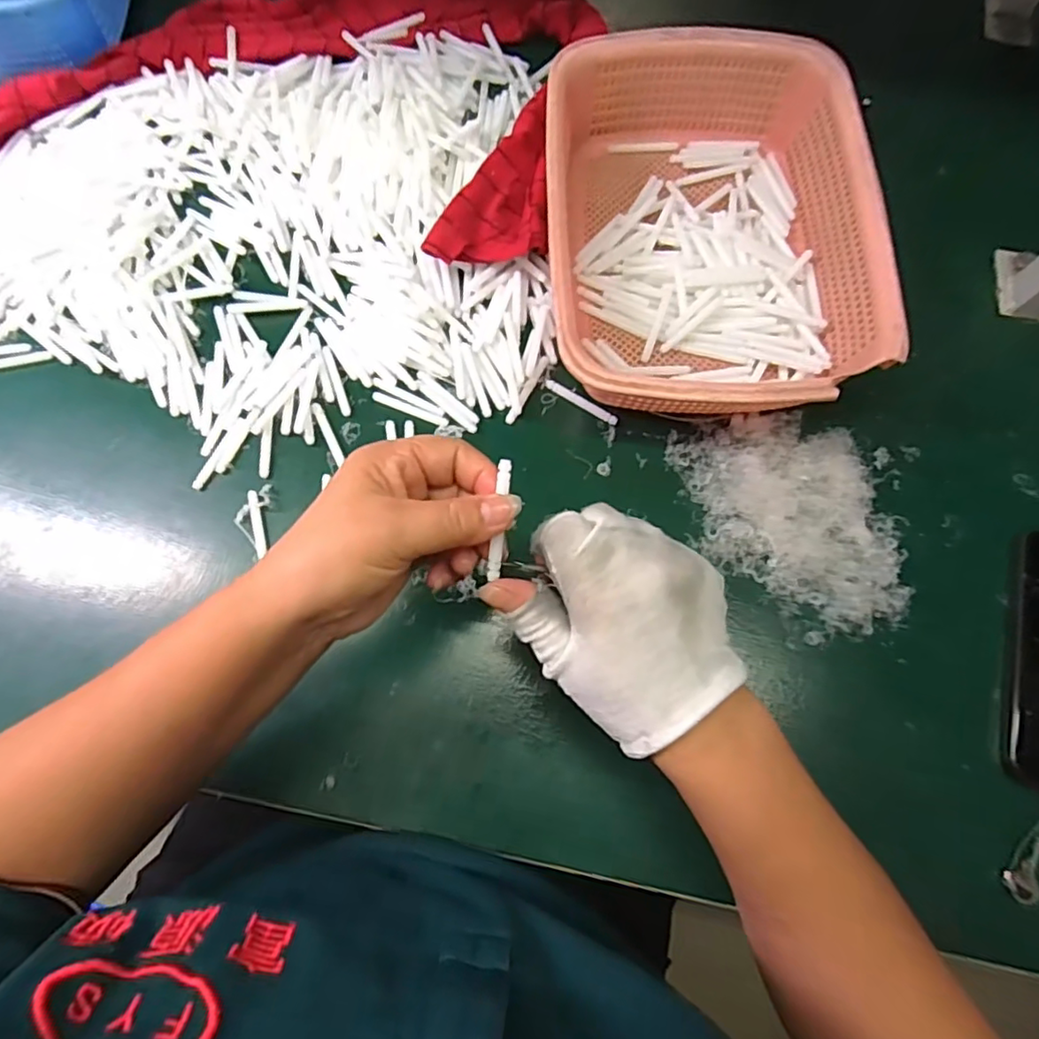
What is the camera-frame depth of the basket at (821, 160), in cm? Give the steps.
Edges: (726, 29), (726, 415)
True span across the view ≈ 27.8 cm
Span in pixels = 415 - 29 = 386 px
Focal length ≈ 600 px
Distance from the camera = focal length * true span / span in pixels = 600 * 27.8 / 386 = 43.2 cm
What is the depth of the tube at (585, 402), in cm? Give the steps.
Edges: (544, 381), (617, 423)
True span across the view ≈ 6.1 cm
Span in pixels = sqrt((617 - 544)^2 + (423 - 381)^2) = 84 px
Distance from the camera = focal length * true span / span in pixels = 600 * 6.1 / 84 = 43.6 cm
